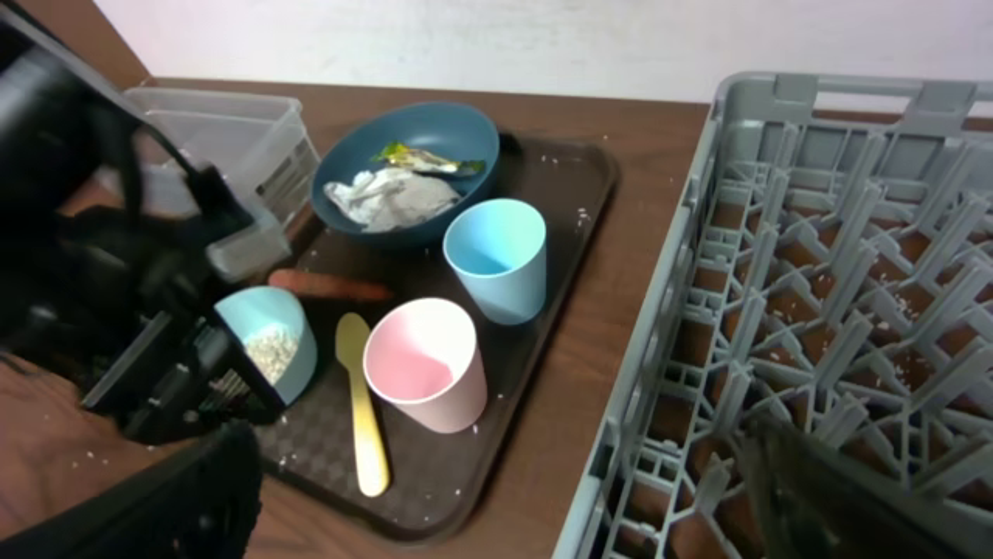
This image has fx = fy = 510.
How distant is the pink-white cup at (422, 359) from the black tray at (553, 173) (centimetres)? 25.7 cm.
how wide would u say the pink-white cup at (422, 359) is
(Unit: centimetres) 7.5 cm.
